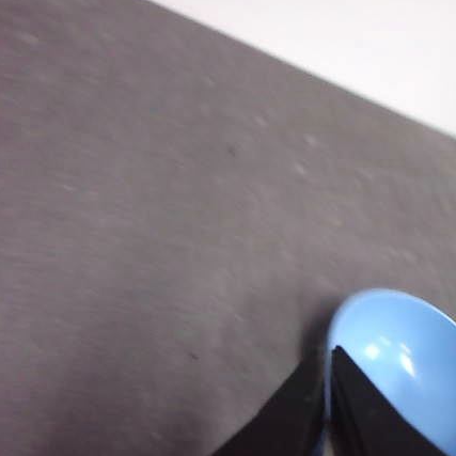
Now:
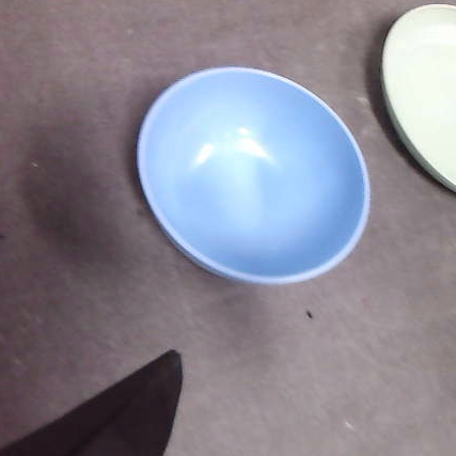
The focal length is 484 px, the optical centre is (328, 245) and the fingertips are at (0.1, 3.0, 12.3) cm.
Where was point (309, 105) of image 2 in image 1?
out of view
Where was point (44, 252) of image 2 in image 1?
[220, 382]
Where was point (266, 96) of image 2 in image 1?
[434, 330]
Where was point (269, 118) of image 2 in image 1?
[430, 347]
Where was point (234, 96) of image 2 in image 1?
[407, 318]
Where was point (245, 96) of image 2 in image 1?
[416, 323]
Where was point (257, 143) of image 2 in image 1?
[412, 363]
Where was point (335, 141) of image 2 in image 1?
out of view
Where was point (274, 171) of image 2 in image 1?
[420, 391]
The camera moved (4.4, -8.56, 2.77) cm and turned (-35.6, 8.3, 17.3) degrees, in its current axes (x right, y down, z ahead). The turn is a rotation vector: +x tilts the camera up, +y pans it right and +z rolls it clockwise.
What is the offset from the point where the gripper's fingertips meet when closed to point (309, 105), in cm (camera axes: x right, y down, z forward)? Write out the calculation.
In image 1: out of view, so can't triangulate
Depth: about 31.9 cm
Right of the camera = (x - centre x) * depth / focal length = (309 - 328) * 31.9 / 484 = -1.3 cm
Down from the camera = (y - centre y) * depth / focal length = (105 - 245) * 31.9 / 484 = -9.2 cm
From the fingertips = (right, down, depth) - fingertips = (-1.3, -9.2, 31.9) - (0.1, 3.0, 12.3) = (-1.4, -12.2, 19.6) cm
Between the fingers? no
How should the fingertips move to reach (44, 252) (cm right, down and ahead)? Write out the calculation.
In image 1: (220, 382)
Lens distortion: small
Without the rotation = (220, 382) rotated by (35.6, -8.3, -17.3) degrees = (143, 114)
Shift in y = 114 - 252 = -138 px
Pixels from centre = 114 - 245 = -131 px
Depth = (focal length * move down - pixels from centre * move ahead) / shift = (484 * (-8.56) - (-131) * 2.77) / (-138) = (-4143.04 - (-362.87)) / (-138) = -3780.17 / (-138) = 27.4 cm
Right of the camera = (x - centre x) * depth / focal length = (44 - 328) * 27.4 / 484 = -16.1 cm
Down from the camera = (y - centre y) * depth / focal length = (252 - 245) * 27.4 / 484 = 0.4 cm
From the fingertips = (right, down, depth) - fingertips = (-16.1, 0.4, 27.4) - (0.1, 3.0, 12.3) = (-16.2, -2.6, 15.1) cm
Between the fingers? no
